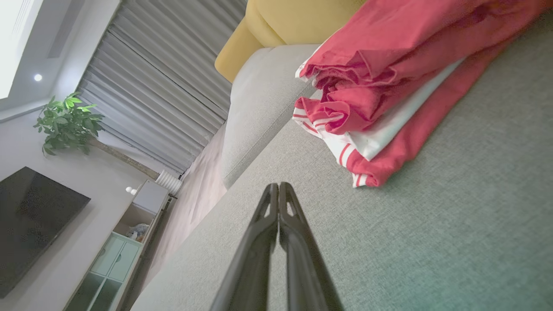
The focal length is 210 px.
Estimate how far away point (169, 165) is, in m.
3.948
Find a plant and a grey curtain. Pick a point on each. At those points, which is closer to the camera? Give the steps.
Plant: pixel (67, 121), depth ≈ 257.0 cm
Grey curtain: pixel (151, 86), depth ≈ 330.4 cm
Comparison: 257.0 < 330.4
Answer: plant
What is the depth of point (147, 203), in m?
2.622
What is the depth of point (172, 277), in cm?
39.7
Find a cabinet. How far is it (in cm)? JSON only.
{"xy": [125, 242], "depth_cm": 210.8}
